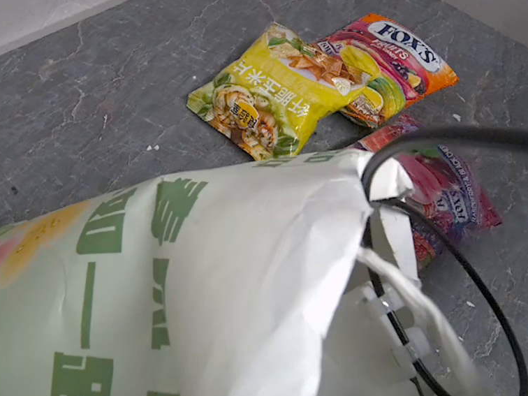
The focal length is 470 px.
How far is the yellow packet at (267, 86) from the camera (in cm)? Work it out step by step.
Physical span: about 10.5 cm
Edge pixels: (239, 58), (313, 132)
Span in the image = sqrt((313 - 239)^2 + (132 - 58)^2) = 105 px
Depth = focal length * physical span / span in the image = 470 * 10.5 / 105 = 47.0 cm
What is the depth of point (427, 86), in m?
0.50
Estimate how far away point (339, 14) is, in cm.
61.1
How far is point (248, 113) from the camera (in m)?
0.45
